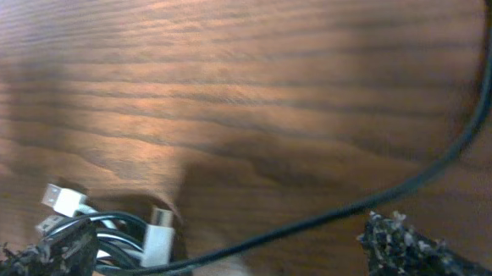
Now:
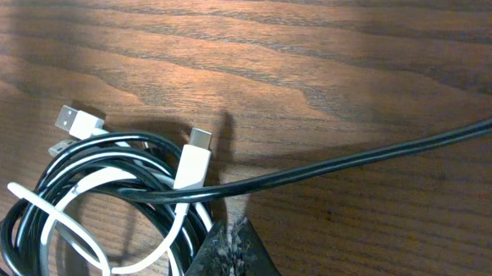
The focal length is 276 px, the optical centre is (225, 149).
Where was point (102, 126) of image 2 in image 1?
[84, 201]
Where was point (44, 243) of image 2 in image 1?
out of view
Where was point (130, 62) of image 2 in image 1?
[106, 140]
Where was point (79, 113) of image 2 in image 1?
[63, 190]
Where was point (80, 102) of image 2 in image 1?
[64, 179]
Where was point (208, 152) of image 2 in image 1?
[170, 229]
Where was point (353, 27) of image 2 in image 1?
[287, 104]
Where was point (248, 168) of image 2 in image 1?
[211, 234]
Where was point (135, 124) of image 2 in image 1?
[112, 197]
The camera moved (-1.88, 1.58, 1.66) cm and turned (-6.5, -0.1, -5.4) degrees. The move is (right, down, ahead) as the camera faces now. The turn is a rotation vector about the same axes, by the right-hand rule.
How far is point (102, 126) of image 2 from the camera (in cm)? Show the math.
In image 1: (84, 201)
Lens distortion: small
Corrected for the turn = (84, 201) rotated by (6.5, 0.1, 5.4) degrees = (84, 156)
Shift in y = 156 - 126 = 30 px
Pixels from centre = 156 - 149 = 7 px
Depth = (focal length · move down - pixels from centre · move ahead) / shift = (276 · 1.58 - 7 · 1.66) / 30 = (436.08 - 11.62) / 30 = 424.46 / 30 = 14.1 cm
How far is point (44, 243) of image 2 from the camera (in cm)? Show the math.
In image 1: out of view, so can't triangulate
Depth ≈ 11.8 cm
